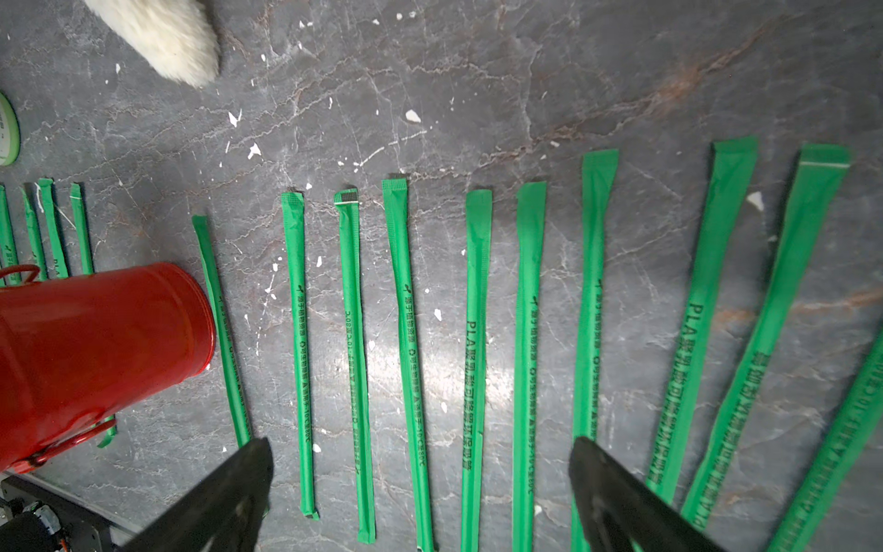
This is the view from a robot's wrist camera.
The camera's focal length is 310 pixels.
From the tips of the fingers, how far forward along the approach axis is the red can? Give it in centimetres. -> 8.3 cm
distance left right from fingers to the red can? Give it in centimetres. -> 18.9 cm left
